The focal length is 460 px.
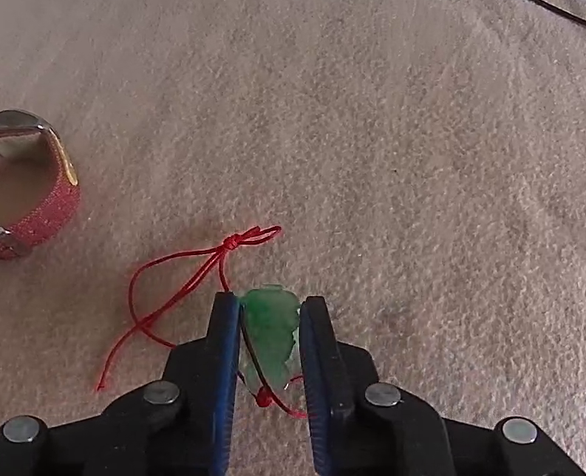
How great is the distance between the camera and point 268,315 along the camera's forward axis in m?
0.12

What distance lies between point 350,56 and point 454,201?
83mm

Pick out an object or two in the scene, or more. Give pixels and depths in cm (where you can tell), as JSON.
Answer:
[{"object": "green jade pendant", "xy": [272, 327], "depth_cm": 12.4}, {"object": "red cord", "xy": [184, 283]}]

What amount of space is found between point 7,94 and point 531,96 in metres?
0.26

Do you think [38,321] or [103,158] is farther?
[103,158]

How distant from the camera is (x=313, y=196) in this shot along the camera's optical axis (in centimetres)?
16.2

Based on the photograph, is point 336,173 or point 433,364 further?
point 336,173

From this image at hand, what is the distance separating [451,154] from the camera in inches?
6.77

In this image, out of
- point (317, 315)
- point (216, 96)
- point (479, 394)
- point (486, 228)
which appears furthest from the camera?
point (216, 96)

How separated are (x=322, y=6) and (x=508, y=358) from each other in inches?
7.24

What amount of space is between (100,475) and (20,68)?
218 mm

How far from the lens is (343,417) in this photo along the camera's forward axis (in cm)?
7.4

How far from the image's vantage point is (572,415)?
5.01 inches

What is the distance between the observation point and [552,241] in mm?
154

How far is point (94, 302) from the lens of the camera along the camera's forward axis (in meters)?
0.14

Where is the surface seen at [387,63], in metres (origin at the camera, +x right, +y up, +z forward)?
(0.044, 0.078, 0.193)

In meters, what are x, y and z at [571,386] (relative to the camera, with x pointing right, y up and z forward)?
(0.097, -0.054, 0.131)

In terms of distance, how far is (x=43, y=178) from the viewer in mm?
165
